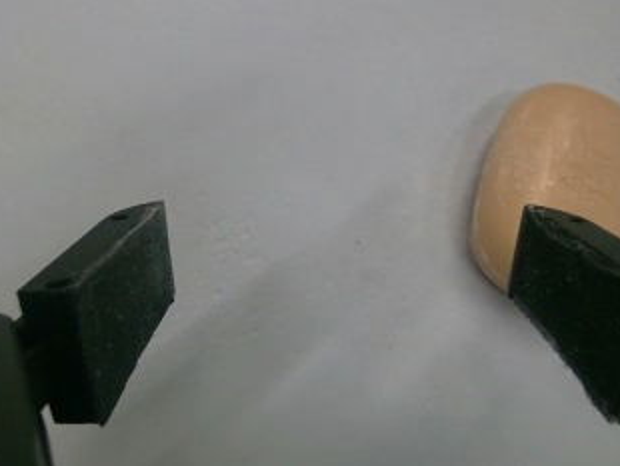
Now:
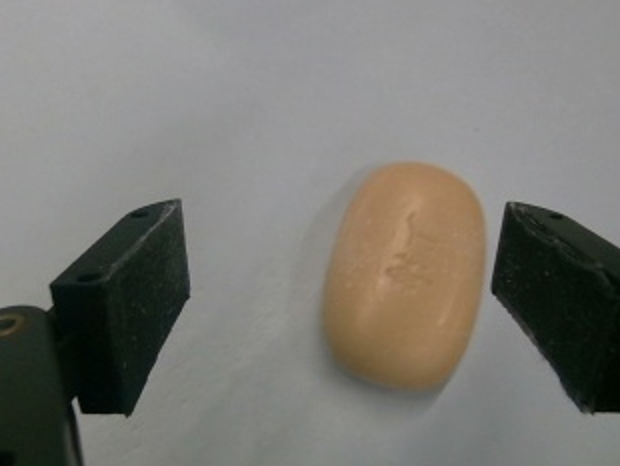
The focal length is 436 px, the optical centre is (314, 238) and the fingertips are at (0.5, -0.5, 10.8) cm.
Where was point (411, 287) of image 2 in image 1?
[587, 198]
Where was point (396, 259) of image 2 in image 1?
[571, 168]
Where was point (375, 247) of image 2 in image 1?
[545, 154]
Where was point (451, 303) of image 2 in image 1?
out of view
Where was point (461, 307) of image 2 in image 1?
out of view
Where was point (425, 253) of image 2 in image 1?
[600, 168]
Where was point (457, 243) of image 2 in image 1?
out of view
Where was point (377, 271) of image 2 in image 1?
[550, 177]
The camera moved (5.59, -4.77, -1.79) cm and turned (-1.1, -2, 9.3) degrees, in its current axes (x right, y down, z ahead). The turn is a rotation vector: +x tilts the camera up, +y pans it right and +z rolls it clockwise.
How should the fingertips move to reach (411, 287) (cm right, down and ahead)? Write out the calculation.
Same point in image 1: (587, 198)
Lens distortion: small
Corrected for the turn = (587, 198) rotated by (1.1, 2, -9.3) degrees = (598, 143)
Parallax in x = 598 − 411 = 187 px
Pixels from centre = 598 − 314 = 284 px
Depth = (focal length × move right − pixels from centre × move ahead) / parallax = (436 × 5.59 − 284 × (-1.79)) / 187 = (2437.24 − (-508.36)) / 187 = 2945.6 / 187 = 15.8 cm
Right of the camera = (x − centre x) × depth / focal length = (411 − 314) × 15.8 / 436 = 3.5 cm
Down from the camera = (y − centre y) × depth / focal length = (287 − 238) × 15.8 / 436 = 1.8 cm
Offset = (right, down, depth) − fingertips = (3.5, 1.8, 15.8) − (0.5, -0.5, 10.8) = (3.0, 2.3, 5.0) cm
Between the fingers? no
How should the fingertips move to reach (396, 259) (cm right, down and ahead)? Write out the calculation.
Same point in image 1: (571, 168)
Lens distortion: small
Corrected for the turn = (571, 168) rotated by (1.1, 2, -9.3) degrees = (577, 115)
Parallax in x = 577 − 396 = 181 px
Pixels from centre = 577 − 314 = 263 px
Depth = (focal length × move right − pixels from centre × move ahead) / parallax = (436 × 5.59 − 263 × (-1.79)) / 181 = (2437.24 − (-470.77)) / 181 = 2908.01 / 181 = 16.1 cm
Right of the camera = (x − centre x) × depth / focal length = (396 − 314) × 16.1 / 436 = 3.0 cm
Down from the camera = (y − centre y) × depth / focal length = (259 − 238) × 16.1 / 436 = 0.8 cm
Offset = (right, down, depth) − fingertips = (3.0, 0.8, 16.1) − (0.5, -0.5, 10.8) = (2.5, 1.3, 5.3) cm
Between the fingers? no
